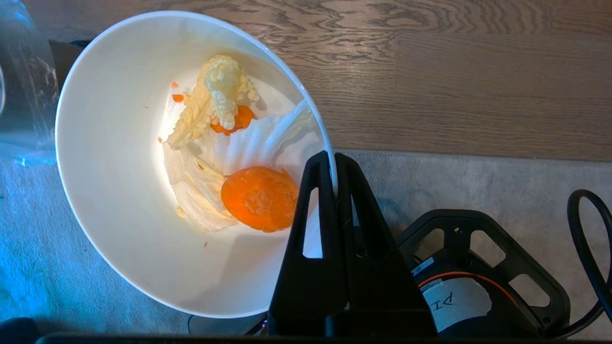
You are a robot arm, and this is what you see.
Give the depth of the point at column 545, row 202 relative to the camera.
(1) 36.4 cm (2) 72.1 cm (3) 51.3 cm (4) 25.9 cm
2
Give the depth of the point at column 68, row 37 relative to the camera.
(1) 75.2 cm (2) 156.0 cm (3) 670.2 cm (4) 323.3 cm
1
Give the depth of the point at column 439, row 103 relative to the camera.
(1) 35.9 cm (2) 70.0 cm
2
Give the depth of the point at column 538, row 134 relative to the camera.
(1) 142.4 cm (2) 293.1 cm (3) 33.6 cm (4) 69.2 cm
4
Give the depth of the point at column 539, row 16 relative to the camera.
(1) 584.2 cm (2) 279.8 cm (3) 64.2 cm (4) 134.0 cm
3
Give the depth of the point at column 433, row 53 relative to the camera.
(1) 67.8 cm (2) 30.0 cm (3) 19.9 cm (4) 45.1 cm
1
